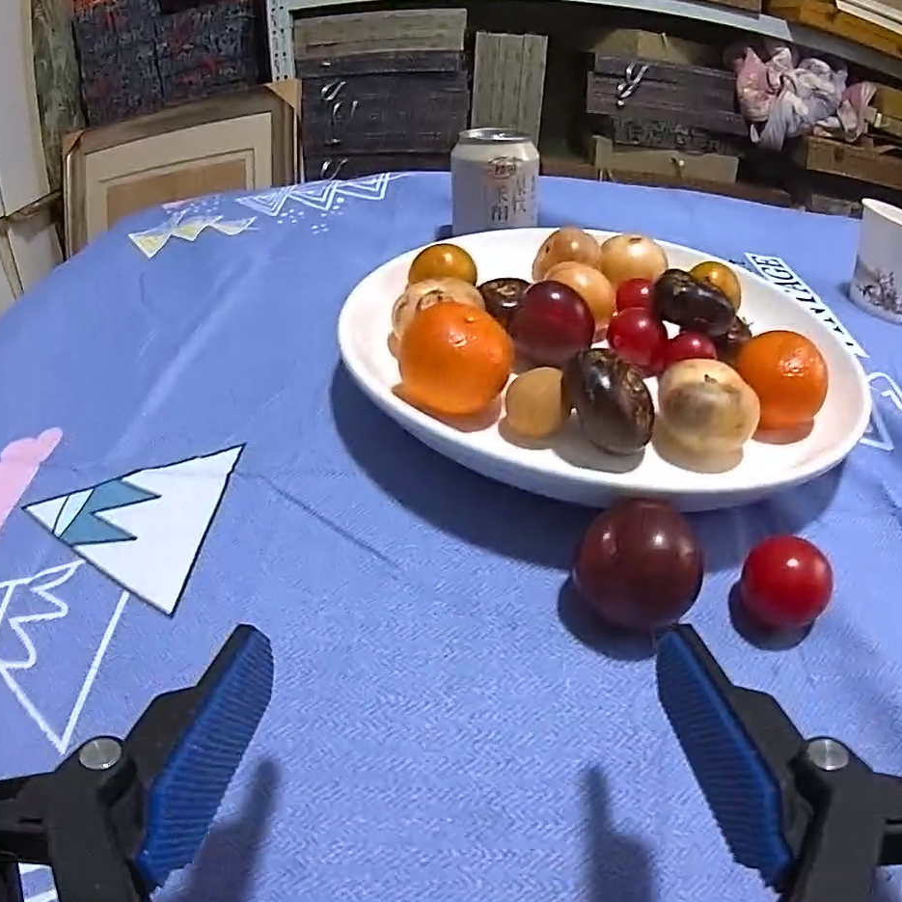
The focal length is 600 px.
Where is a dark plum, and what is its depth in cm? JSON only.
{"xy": [639, 562], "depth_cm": 16.1}
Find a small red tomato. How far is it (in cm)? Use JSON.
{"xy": [786, 582], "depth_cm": 16.6}
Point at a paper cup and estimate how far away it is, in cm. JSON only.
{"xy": [894, 261], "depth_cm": 33.9}
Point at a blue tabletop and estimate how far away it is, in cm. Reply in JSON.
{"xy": [424, 667], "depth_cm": 17.3}
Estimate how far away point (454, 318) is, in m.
0.228
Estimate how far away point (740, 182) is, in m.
1.196
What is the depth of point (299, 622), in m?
0.184
